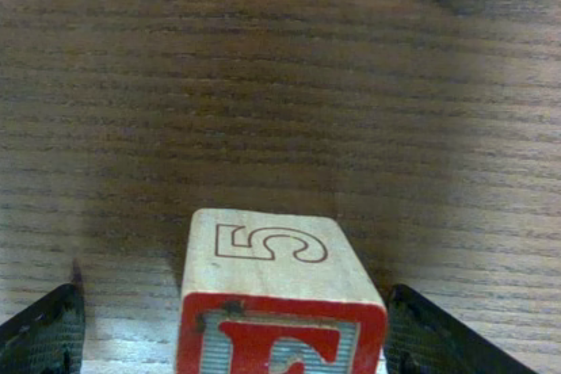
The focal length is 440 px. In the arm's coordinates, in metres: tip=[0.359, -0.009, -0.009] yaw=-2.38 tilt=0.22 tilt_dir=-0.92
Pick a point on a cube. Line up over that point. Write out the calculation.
Cube: pixel (283, 315)
Where the gripper would land: (223, 303)
Offset right in the picture ≈ 0.008 m
Offset up in the picture ≈ 0.019 m (measured in the arm's xy plane; from this camera angle, the point appears below the landing spot)
Picture right, in the arm's axes = (cos(yaw), sin(yaw)) = (cos(-2.38), sin(-2.38)) = (-0.724, -0.690)
Picture up, in the arm's axes = (-sin(yaw), cos(yaw)) = (0.690, -0.724)
Move = offset right · picture right + offset up · picture up = 0.008 · (-0.724, -0.690) + 0.019 · (0.690, -0.724) = (0.007, -0.019) m
New position = tip + move = (0.359, -0.009) + (0.007, -0.019) = (0.366, -0.028) m
Length of the move = √(0.007² + (-0.019)²) = 0.02025 m
Lined up before moving (within 0.02 m)? 0.02025 ≥ 0.02, so no
